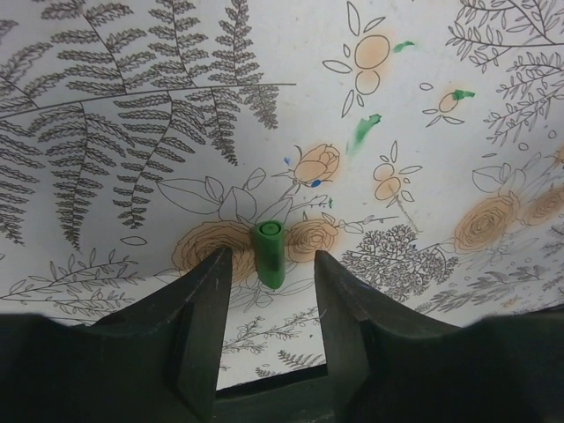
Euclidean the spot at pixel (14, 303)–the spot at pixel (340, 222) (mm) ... 139
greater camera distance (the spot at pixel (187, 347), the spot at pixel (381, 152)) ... spot at pixel (381, 152)
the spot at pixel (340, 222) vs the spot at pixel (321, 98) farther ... spot at pixel (340, 222)
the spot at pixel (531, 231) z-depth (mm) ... 208
